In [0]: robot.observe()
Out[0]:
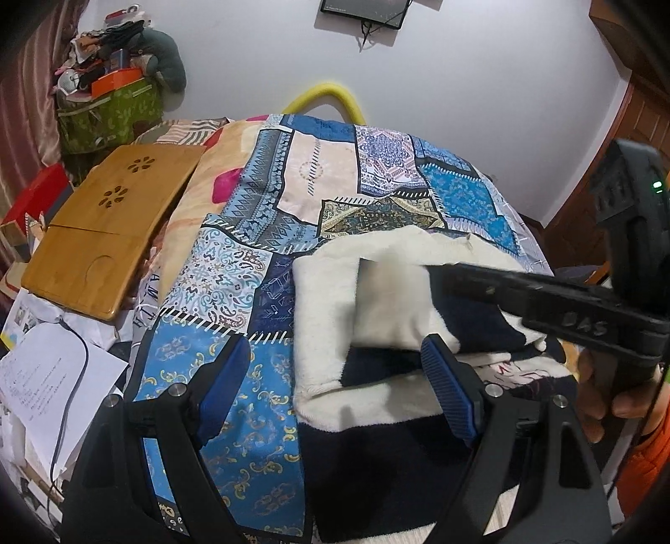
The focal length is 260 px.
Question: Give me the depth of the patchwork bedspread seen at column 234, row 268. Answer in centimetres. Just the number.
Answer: 31.1

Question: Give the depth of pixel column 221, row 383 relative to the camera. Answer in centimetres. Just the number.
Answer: 8.1

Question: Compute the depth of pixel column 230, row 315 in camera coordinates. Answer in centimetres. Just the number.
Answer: 28.2

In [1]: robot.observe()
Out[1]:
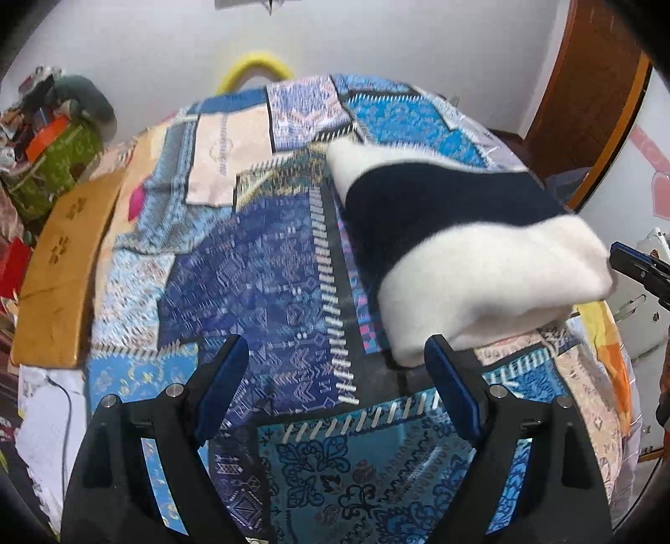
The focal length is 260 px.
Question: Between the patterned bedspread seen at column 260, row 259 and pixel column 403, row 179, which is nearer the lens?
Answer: pixel column 403, row 179

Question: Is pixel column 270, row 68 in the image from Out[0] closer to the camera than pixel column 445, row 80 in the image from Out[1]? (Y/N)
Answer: Y

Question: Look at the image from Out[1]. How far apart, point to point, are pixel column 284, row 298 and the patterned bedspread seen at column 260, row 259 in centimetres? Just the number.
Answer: 4.9

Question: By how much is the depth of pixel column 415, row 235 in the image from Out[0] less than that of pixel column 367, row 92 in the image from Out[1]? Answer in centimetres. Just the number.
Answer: 14.9

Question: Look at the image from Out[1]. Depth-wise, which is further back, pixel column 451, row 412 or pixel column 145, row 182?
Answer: pixel column 145, row 182

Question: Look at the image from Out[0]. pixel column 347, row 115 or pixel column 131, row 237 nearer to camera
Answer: pixel column 131, row 237

